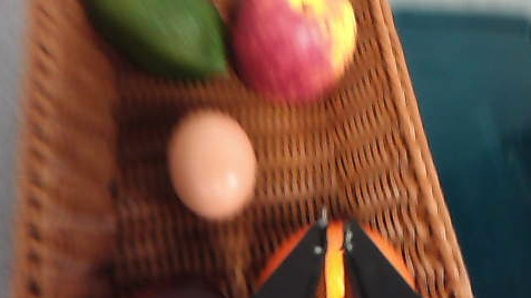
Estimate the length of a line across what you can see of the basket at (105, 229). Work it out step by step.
Actual size ≈ 19.7 cm
Edges: (19, 146), (418, 115)
Apparent size = √((418 - 19)² + (146 - 115)²) = 400 px
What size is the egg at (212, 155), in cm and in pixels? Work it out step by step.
Actual size ≈ 5.8 cm
Edges: (212, 110), (212, 219)
Apparent size = 219 - 110 = 109 px
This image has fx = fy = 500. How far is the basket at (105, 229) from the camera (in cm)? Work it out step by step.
Distance from the camera = focal length · actual size / apparent size = 500 · 19.7 / 400 = 24.6 cm
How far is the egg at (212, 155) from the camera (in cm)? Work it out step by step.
Distance from the camera = focal length · actual size / apparent size = 500 · 5.8 / 109 = 26.6 cm
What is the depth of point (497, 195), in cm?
36.6
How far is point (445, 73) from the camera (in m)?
0.398
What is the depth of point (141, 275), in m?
0.257
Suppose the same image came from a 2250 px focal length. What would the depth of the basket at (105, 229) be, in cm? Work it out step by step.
Distance from the camera = focal length · actual size / apparent size = 2250 · 19.7 / 400 = 110.8 cm
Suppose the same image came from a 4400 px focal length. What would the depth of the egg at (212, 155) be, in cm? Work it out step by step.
Distance from the camera = focal length · actual size / apparent size = 4400 · 5.8 / 109 = 234.1 cm
